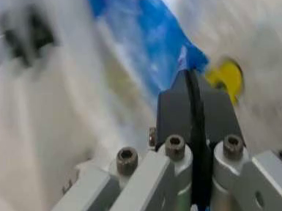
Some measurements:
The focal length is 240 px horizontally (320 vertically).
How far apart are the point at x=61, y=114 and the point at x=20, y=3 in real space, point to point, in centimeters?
8.6 centimeters
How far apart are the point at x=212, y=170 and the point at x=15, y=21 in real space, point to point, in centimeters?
18.7 centimeters
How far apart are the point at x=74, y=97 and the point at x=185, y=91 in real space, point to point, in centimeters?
15.7 centimeters
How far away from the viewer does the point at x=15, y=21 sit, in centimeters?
20.6 centimeters
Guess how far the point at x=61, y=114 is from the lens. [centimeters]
24.8 centimeters
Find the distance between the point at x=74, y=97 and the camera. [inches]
9.8 inches
